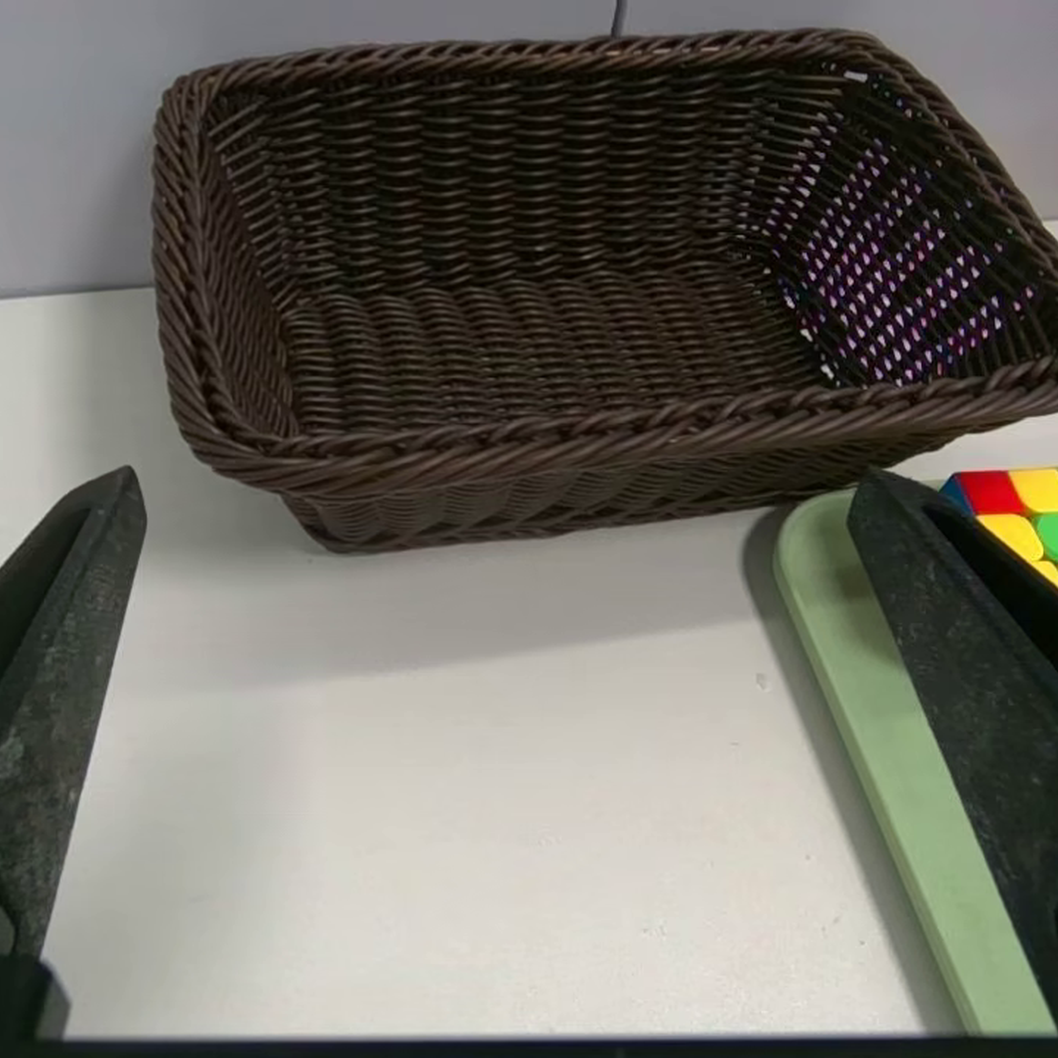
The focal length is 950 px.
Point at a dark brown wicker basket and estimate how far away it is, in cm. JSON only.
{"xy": [595, 278], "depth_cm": 43.7}
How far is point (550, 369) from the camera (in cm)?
40.3
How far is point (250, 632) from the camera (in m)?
0.341
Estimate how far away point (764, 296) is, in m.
0.431
